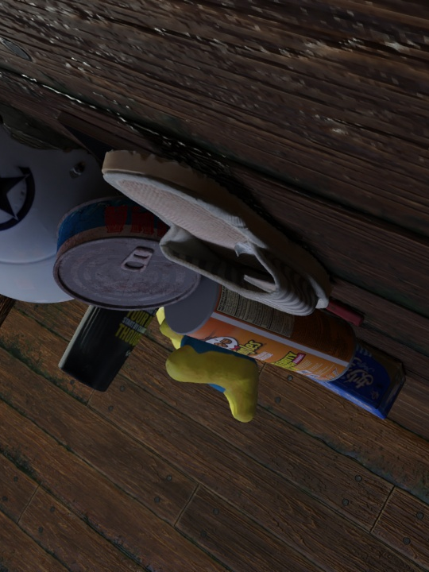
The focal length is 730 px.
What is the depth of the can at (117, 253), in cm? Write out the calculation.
Edge pixels: (53, 275), (199, 275)
True size parallel to the image plane ≈ 13.2 cm
Apparent size = 199 - 53 = 146 px
Distance = focal length * true size / apparent size = 730 * 13.2 / 146 = 66.0 cm
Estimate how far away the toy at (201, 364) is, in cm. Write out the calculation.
Edge pixels: (156, 318), (258, 379)
True size parallel to the image plane ≈ 16.0 cm
Apparent size = sqrt((258 - 156)^2 + (379 - 318)^2) = 119 px
Distance = focal length * true size / apparent size = 730 * 16.0 / 119 = 98.2 cm
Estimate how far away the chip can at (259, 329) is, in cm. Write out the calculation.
Edge pixels: (165, 305), (349, 365)
True size parallel to the image plane ≈ 19.9 cm
Apparent size = sqrt((349 - 165)^2 + (365 - 305)^2) = 194 px
Distance = focal length * true size / apparent size = 730 * 19.9 / 194 = 74.9 cm
